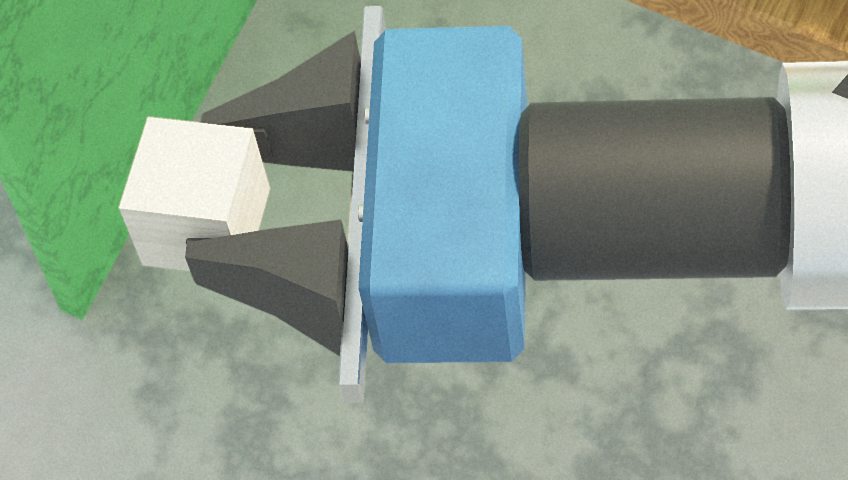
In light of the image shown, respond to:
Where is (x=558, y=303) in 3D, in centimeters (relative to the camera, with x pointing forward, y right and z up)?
(164.2, 10.8, -5.1)

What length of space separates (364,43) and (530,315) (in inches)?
40.14

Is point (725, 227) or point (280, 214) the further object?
point (280, 214)

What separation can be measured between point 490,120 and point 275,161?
0.077m

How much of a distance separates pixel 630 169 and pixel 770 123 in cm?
4.2

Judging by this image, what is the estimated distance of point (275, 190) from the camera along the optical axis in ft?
5.505

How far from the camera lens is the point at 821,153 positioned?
1.840 feet

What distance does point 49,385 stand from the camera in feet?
5.290

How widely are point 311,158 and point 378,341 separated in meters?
0.071

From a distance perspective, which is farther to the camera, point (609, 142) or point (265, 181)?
point (265, 181)

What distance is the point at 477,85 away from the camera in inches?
23.55

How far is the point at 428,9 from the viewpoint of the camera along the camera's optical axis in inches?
68.63

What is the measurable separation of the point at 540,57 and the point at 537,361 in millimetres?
271

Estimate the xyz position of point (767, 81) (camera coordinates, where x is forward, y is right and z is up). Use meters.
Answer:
(1.719, 0.289, 0.133)

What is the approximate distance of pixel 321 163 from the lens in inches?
24.87

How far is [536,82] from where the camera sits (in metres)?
1.718

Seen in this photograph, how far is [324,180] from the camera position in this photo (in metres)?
1.682

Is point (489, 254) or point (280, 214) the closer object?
point (489, 254)

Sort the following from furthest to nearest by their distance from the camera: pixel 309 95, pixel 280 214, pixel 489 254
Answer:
pixel 280 214, pixel 309 95, pixel 489 254

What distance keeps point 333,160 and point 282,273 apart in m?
0.063

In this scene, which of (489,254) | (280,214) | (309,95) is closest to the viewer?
(489,254)

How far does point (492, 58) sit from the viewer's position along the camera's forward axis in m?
0.603

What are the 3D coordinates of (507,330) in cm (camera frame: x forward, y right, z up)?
(58.0, 2.4, -2.6)
